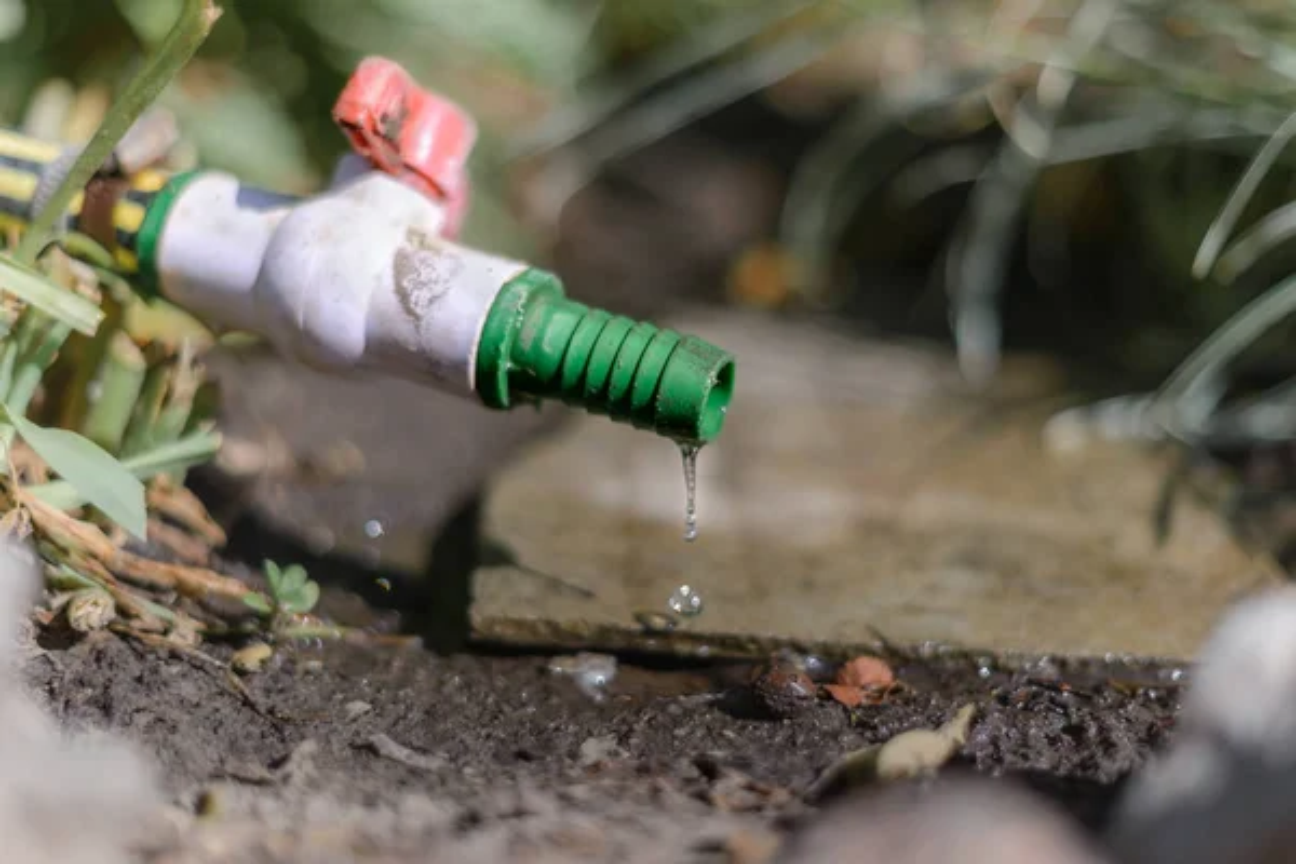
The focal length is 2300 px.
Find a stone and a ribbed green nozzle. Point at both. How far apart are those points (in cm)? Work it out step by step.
Stone: at (860, 517), depth ≈ 52.4 cm
Ribbed green nozzle: at (601, 363), depth ≈ 40.6 cm
Offset across the image ≈ 6.5 cm
Depth offset = 52.4 - 40.6 = 11.8 cm
Distance = √(offset across the image² + depth offset²) = √(6.5² + 11.8²) = 13.5 cm
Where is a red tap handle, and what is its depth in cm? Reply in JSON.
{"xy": [409, 132], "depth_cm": 43.0}
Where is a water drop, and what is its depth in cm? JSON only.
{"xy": [690, 491], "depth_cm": 44.3}
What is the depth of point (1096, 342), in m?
0.624
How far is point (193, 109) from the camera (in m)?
0.562
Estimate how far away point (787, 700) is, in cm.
40.7
